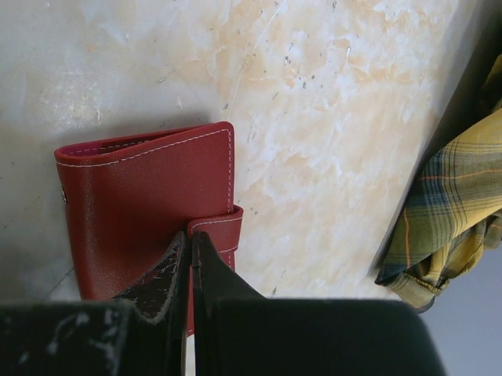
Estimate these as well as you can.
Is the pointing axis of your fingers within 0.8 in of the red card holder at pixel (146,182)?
No.
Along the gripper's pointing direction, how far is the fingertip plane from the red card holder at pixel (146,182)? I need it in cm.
0.7 cm ahead.
